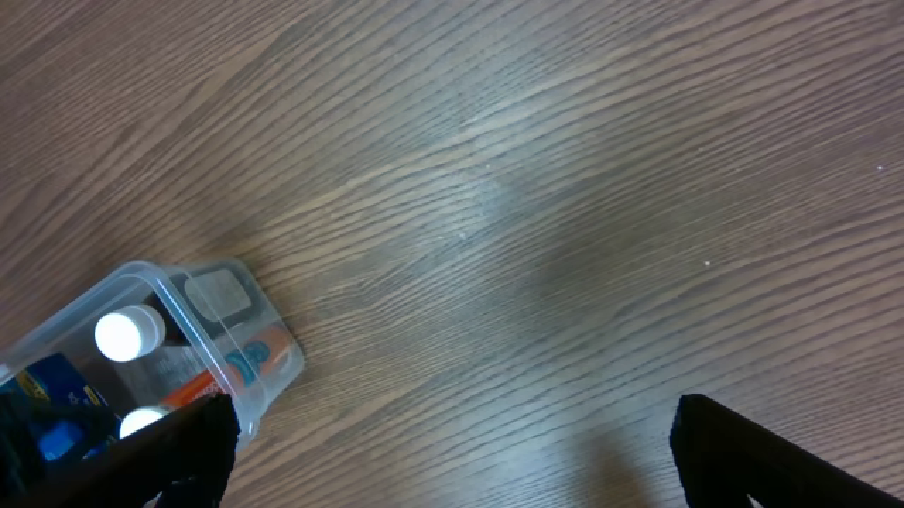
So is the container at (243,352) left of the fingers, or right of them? Left, no doubt.
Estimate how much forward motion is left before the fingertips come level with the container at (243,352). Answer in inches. 7.0 in forward.
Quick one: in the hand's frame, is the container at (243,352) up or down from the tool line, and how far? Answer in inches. The gripper should go 4.6 in down.
